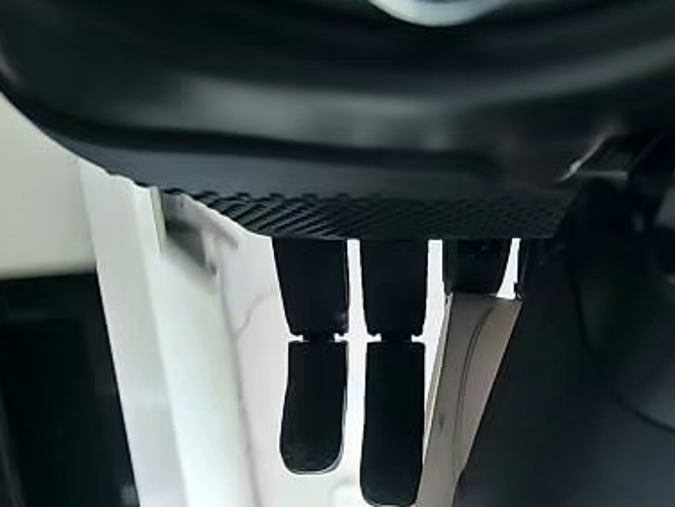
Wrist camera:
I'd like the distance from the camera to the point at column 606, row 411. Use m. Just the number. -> 0.058
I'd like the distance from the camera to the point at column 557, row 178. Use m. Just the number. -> 0.061
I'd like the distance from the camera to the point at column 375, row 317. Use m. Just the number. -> 0.147
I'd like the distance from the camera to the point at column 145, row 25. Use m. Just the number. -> 0.055
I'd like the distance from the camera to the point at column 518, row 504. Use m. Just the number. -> 0.068
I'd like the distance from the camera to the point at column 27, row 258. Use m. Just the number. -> 0.545
